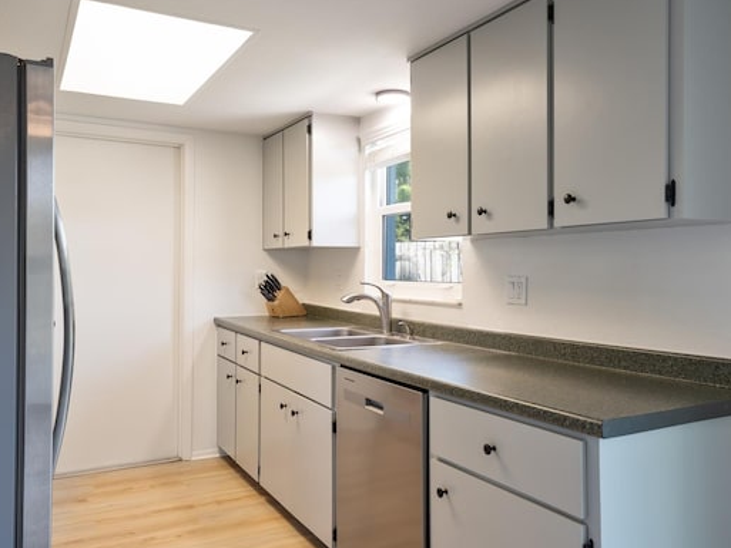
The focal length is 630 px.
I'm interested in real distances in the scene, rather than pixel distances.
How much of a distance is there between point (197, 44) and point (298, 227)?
1188mm

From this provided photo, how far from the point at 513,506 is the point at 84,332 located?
3.05m

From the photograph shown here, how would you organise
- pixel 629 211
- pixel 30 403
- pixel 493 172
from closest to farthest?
pixel 30 403 → pixel 629 211 → pixel 493 172

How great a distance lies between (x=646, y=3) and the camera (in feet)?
5.25

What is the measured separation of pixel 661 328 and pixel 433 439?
0.75 meters

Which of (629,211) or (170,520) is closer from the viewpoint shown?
(629,211)

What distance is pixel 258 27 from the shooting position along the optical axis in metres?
2.30

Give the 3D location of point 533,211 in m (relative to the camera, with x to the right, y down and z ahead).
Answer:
(0.52, -0.19, 1.95)

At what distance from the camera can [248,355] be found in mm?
3454

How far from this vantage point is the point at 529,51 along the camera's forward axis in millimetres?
1962

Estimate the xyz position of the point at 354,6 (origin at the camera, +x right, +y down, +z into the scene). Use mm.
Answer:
(-38, -890, 2101)

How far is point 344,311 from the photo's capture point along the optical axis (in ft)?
12.2

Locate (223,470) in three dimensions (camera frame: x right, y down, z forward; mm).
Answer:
(-850, 1173, 3801)

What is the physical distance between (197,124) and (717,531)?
3.38m

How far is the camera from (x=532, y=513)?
4.92 ft

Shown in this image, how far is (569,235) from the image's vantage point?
219 centimetres

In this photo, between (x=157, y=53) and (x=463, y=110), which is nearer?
(x=463, y=110)

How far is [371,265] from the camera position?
3574 mm

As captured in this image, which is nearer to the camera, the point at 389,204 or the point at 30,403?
the point at 30,403

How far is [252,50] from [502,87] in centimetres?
105

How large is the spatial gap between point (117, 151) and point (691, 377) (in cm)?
338

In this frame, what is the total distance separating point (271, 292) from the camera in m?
4.11

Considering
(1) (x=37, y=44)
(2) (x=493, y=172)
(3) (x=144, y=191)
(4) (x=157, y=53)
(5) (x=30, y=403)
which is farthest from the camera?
(3) (x=144, y=191)
